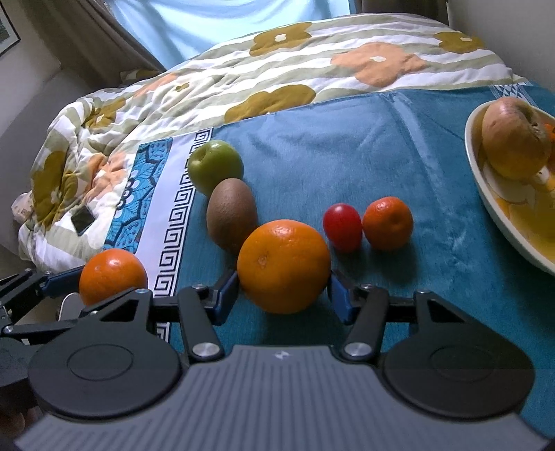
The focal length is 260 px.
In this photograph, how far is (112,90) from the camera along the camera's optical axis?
112.3cm

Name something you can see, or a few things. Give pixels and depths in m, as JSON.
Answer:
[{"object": "teal plush blanket", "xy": [347, 146], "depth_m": 0.246}, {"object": "green apple", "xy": [215, 167], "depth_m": 0.222}, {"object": "fuzzy brown kiwi", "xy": [231, 219], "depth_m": 0.188}, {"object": "small tangerine", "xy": [387, 222], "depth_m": 0.161}, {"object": "red cherry tomato", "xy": [342, 226], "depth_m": 0.175}]

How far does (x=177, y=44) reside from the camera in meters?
1.24

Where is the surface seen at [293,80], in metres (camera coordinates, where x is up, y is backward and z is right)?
(0.390, -0.685, 0.038)

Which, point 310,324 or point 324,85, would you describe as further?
point 324,85

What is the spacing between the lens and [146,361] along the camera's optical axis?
0.05 m

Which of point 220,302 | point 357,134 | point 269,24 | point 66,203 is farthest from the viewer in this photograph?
point 269,24

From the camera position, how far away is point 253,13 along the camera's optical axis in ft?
3.70

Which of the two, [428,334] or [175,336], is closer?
[428,334]

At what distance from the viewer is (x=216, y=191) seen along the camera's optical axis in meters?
0.20

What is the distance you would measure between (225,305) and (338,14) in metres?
1.62

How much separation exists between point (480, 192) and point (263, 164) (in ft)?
0.67

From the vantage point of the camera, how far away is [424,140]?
0.22 m

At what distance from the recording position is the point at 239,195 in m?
0.20

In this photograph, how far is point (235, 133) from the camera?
30.9cm

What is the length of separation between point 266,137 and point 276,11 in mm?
1344

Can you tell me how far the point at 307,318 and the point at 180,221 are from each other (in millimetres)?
161

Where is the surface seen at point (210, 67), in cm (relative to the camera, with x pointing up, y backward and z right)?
(62.0, -94.1, -29.7)
